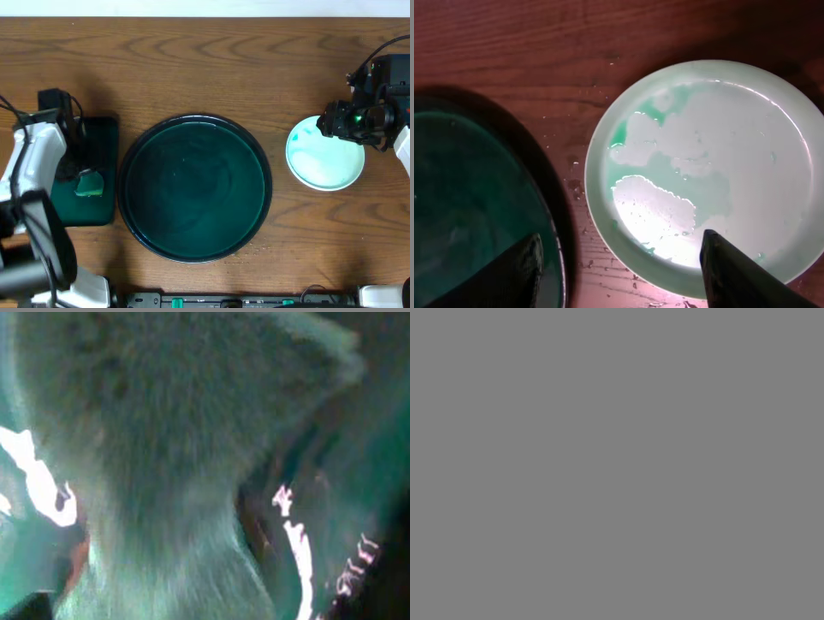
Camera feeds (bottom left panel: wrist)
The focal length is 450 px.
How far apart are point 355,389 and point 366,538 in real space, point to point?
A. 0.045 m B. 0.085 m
A.
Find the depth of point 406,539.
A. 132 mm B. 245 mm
A.
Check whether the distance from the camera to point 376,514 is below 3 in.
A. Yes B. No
B.
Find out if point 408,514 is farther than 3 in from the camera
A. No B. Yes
B.
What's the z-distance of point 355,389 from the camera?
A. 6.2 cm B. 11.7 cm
B.
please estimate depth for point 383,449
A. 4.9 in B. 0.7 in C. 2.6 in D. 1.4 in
A.
